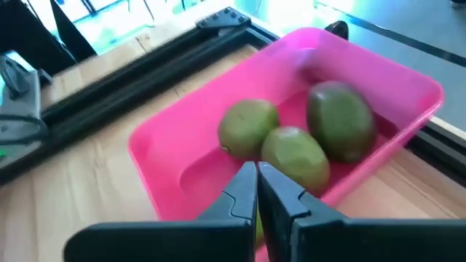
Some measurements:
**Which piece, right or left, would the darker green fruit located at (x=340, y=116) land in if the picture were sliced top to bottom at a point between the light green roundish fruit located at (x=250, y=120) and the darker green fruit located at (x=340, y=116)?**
right

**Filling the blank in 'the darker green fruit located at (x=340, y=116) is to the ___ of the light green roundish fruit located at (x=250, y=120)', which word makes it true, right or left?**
right

